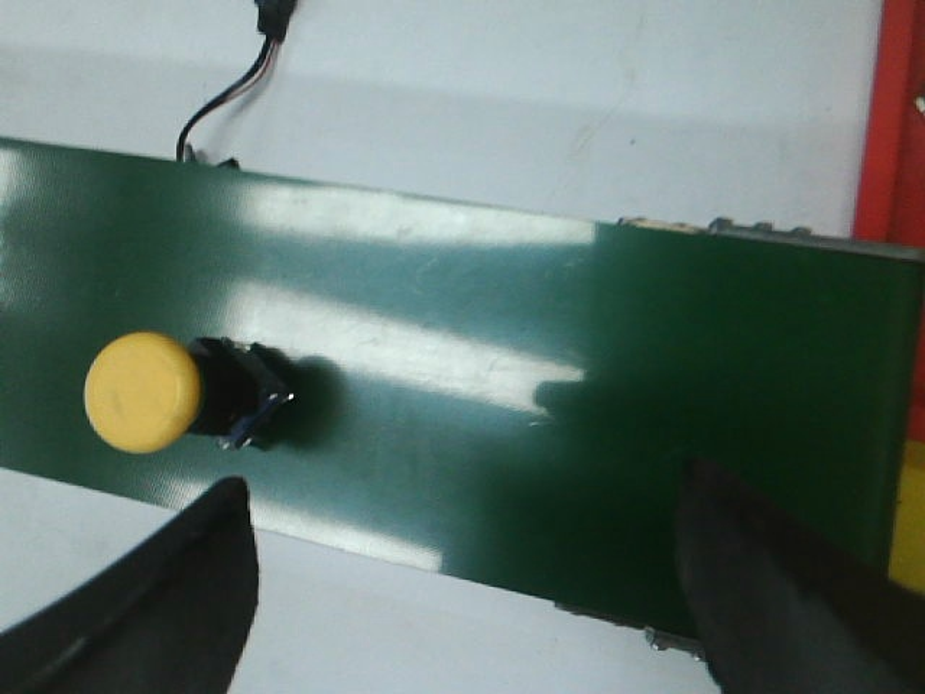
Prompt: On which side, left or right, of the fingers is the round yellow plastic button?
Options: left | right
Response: left

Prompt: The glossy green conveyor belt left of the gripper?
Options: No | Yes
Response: No

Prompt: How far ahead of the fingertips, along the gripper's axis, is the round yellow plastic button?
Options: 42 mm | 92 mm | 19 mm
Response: 92 mm

